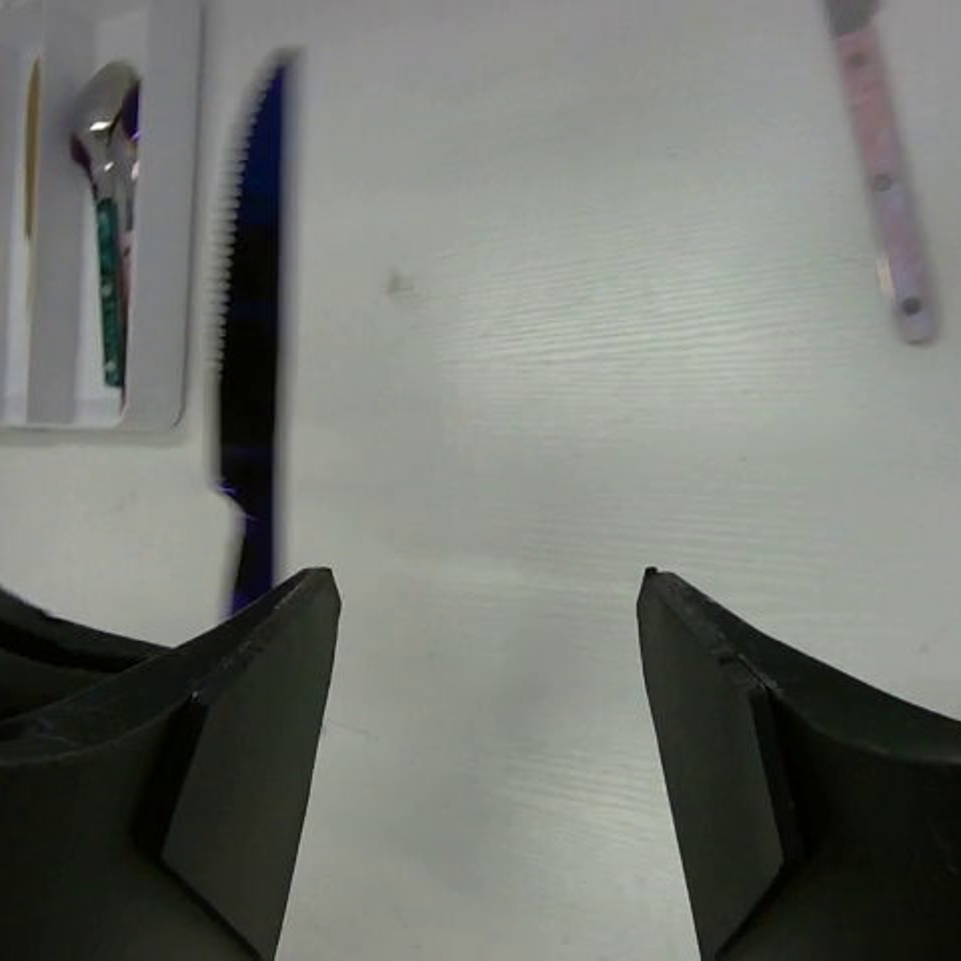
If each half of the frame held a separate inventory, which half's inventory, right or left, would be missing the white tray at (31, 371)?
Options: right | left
right
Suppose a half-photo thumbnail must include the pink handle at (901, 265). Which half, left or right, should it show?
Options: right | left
right
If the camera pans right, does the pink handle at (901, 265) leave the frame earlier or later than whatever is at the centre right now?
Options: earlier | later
later
